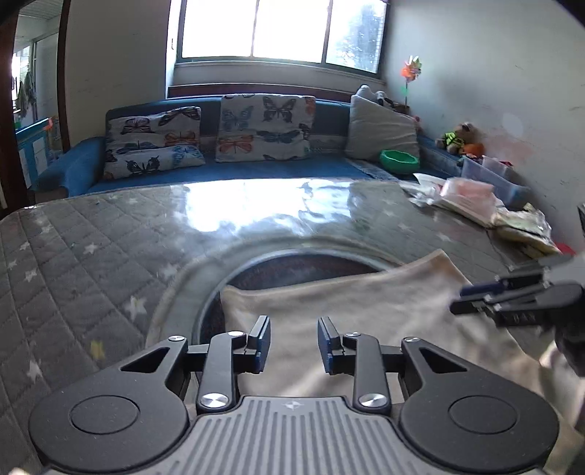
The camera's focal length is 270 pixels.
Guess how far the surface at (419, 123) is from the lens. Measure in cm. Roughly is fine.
I'd say 206 cm.
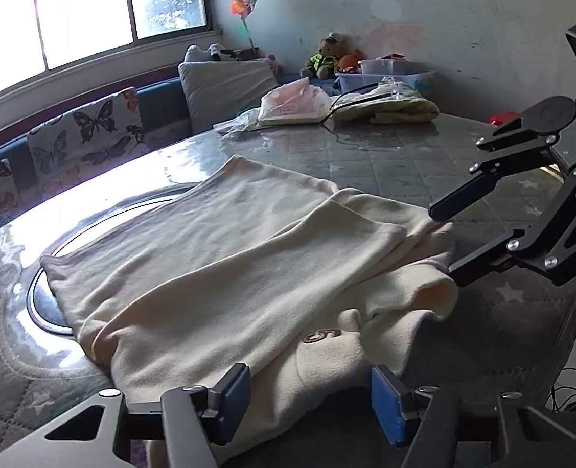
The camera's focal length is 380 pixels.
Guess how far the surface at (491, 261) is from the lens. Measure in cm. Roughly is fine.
I'd say 21 cm.
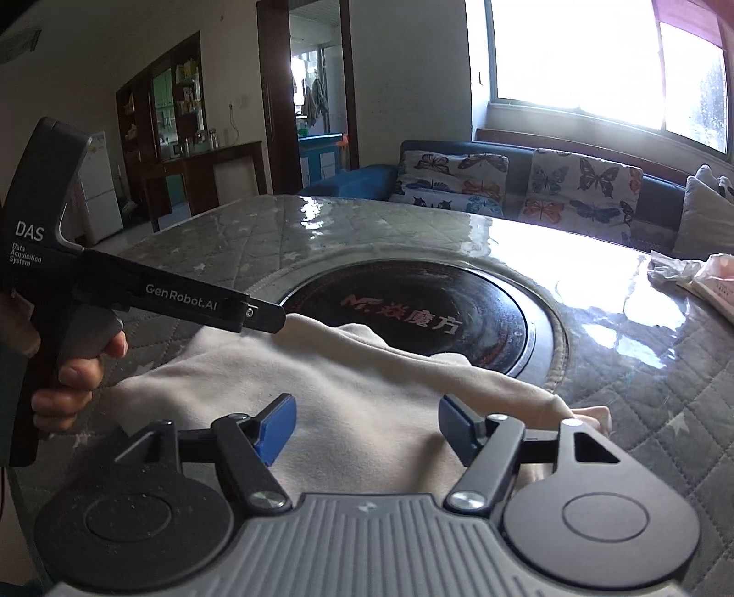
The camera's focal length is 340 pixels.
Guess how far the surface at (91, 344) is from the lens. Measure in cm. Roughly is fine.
I'd say 13 cm.
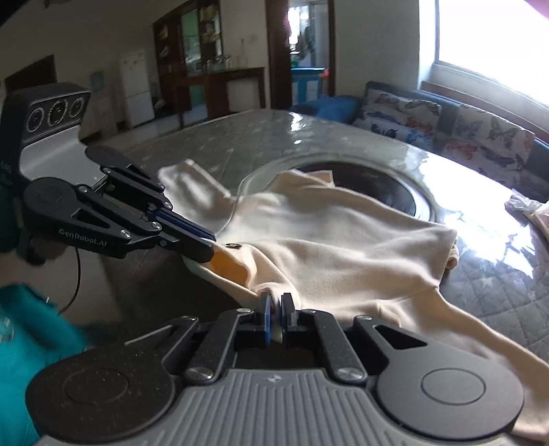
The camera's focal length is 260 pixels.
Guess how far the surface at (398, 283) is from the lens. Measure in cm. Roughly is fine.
I'd say 19 cm.
